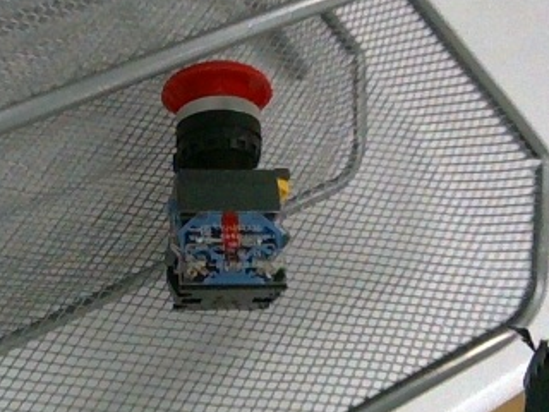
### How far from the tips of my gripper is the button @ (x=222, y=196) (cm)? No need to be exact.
12 centimeters away.

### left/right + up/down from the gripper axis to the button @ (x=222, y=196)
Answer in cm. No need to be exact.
You'd move 1 centimeter to the right and 4 centimeters down.

